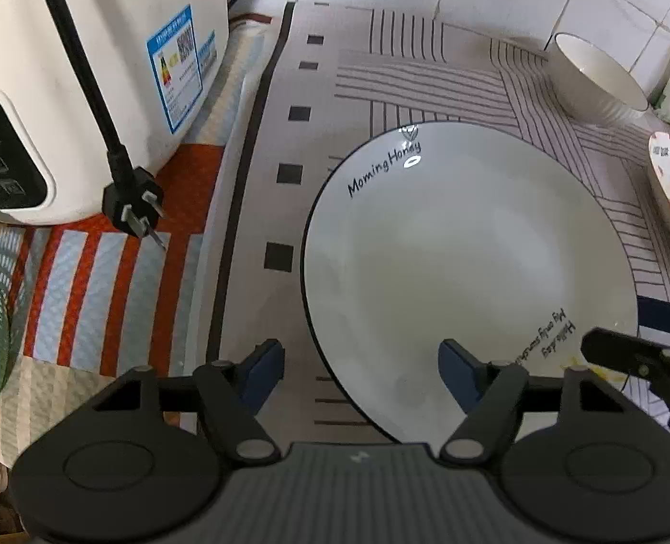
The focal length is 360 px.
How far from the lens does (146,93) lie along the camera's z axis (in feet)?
0.475

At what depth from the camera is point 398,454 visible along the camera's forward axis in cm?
5.9

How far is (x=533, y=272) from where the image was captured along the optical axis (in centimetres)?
19.8

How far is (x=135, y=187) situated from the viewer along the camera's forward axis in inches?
5.65

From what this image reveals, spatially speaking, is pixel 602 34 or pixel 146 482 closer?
pixel 146 482

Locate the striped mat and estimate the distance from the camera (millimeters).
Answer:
(401, 77), 266 millimeters

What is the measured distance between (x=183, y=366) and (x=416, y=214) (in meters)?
0.156

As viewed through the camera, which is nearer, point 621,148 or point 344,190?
point 344,190

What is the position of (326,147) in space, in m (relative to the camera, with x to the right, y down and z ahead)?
(-0.007, -0.083, 0.229)

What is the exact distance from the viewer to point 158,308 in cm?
18.3

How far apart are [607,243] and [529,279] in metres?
0.064

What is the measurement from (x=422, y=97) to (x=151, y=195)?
0.218 m

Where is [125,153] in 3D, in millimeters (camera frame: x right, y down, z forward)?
(-91, -50, 129)

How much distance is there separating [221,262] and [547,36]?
1.440 ft

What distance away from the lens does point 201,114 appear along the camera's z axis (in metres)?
0.241

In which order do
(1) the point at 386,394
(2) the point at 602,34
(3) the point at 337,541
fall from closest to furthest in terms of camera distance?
(3) the point at 337,541 < (1) the point at 386,394 < (2) the point at 602,34

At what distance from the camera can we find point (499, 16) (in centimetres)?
29.8

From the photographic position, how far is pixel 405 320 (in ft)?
0.587

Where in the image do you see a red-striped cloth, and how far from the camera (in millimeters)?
(95, 293), 182 millimeters
